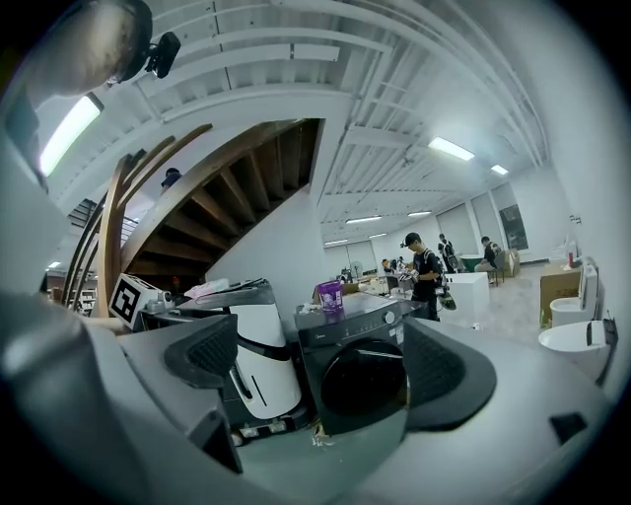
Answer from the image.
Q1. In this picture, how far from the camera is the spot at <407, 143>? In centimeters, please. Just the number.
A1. 151

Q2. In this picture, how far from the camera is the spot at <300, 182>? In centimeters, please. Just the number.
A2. 222

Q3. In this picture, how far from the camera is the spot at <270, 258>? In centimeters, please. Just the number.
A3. 203

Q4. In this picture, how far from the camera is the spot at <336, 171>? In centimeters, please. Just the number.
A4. 225

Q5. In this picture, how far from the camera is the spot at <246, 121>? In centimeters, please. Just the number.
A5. 92

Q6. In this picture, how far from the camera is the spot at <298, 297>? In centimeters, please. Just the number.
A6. 204

